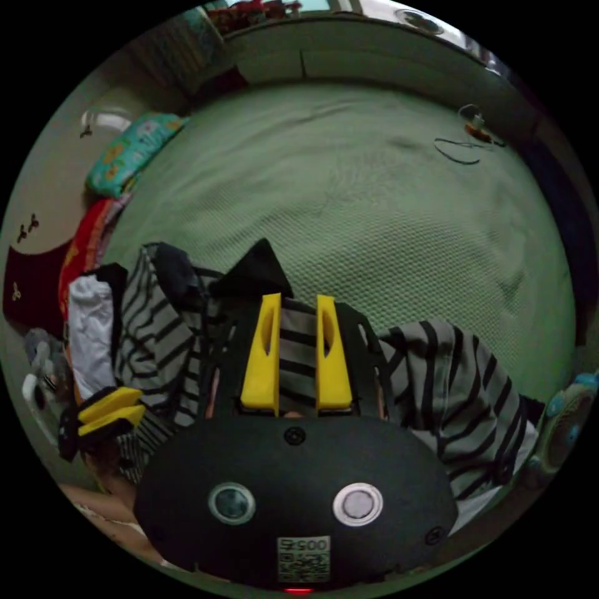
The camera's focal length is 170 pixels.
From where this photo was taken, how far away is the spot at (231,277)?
176 mm.
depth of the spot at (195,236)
281 mm.
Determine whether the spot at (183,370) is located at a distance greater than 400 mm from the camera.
No.
